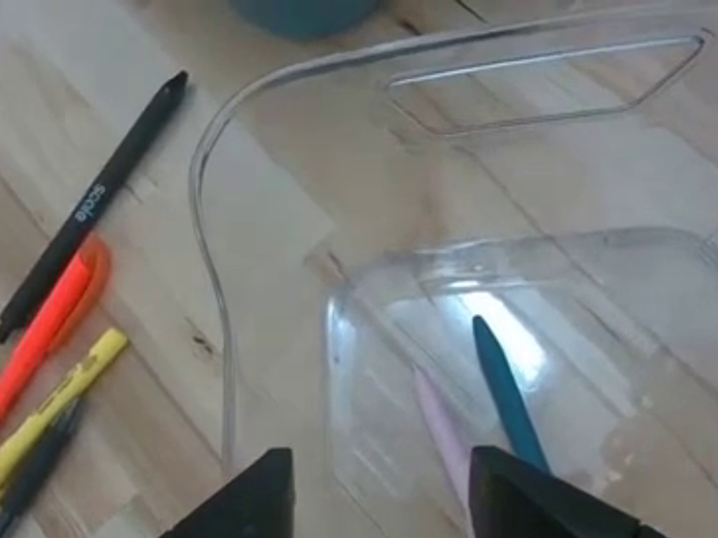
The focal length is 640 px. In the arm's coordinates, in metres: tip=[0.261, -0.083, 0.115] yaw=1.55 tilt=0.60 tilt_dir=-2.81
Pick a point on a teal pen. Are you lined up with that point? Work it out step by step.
Teal pen: pixel (507, 404)
Where the gripper would land if lowered vertically: (432, 481)
Error right in the picture ≈ 0.027 m
Error up in the picture ≈ 0.027 m
Picture right, in the arm's axes = (cos(yaw), sin(yaw)) = (cos(1.55), sin(1.55)) = (0.021, 1.000)
Picture up, in the arm's axes = (-sin(yaw), cos(yaw)) = (-1.000, 0.021)
Move = error right × picture right + error up × picture up = 0.027 × (0.021, 1.000) + 0.027 × (-1.000, 0.021) = (-0.026, 0.028) m
New position = tip + move = (0.261, -0.083) + (-0.026, 0.028) = (0.235, -0.055) m
Length of the move = √((-0.026)² + 0.028²) = 0.038 m
Lined up (within 0.02 m)? 0.038 ≥ 0.02, so no
